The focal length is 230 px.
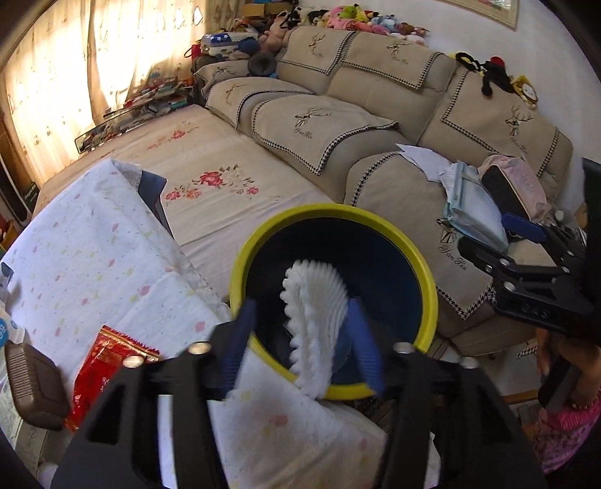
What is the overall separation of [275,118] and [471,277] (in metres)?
1.101

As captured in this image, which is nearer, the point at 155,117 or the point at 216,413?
the point at 216,413

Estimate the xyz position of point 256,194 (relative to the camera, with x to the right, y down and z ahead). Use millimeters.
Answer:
(-189, -243, 1018)

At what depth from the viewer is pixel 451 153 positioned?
0.900 metres

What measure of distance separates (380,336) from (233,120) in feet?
5.175

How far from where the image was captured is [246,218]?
92.2 cm

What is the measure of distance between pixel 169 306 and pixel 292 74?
75.70 inches

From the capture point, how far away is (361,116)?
3.240 feet

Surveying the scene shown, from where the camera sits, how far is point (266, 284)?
296 millimetres

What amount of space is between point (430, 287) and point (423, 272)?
0.021 metres

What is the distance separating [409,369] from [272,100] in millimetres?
1355

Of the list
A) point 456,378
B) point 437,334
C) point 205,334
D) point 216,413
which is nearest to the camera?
point 456,378

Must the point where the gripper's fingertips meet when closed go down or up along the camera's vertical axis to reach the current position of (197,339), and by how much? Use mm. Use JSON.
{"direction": "down", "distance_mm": 32}

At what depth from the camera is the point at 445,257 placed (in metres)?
0.622

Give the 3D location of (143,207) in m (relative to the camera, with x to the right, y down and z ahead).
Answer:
(-0.196, -0.051, 0.241)

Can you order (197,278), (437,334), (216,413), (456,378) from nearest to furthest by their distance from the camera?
(456,378)
(216,413)
(197,278)
(437,334)

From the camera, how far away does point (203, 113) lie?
1626 millimetres

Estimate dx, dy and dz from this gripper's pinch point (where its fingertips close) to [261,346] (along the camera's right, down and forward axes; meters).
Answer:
(-0.033, 0.055, 0.065)

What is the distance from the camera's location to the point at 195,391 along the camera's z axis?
54 millimetres

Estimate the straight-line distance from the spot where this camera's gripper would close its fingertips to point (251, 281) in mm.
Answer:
136

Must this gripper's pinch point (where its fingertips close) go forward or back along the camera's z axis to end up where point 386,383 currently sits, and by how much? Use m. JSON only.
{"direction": "back", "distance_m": 0.068}

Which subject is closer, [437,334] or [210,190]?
[437,334]

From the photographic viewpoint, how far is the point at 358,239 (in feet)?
1.051

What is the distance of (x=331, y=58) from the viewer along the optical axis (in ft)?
3.941

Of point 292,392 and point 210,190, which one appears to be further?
point 210,190

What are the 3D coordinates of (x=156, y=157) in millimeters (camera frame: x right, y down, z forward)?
(-906, -580, 1198)

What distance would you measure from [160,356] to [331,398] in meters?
0.145
